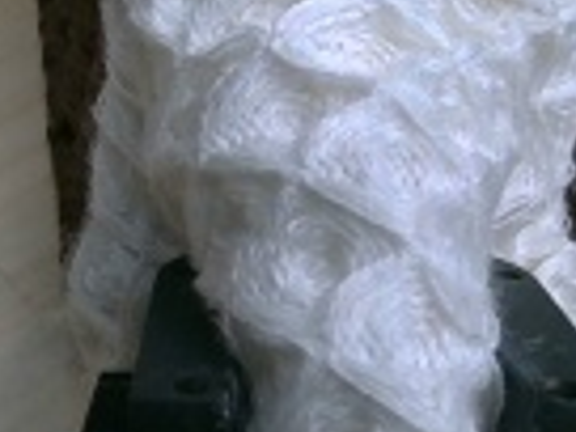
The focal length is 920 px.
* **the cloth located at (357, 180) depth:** 8 cm
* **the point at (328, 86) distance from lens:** 8 cm
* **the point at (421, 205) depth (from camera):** 8 cm
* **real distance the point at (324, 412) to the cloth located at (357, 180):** 2 cm
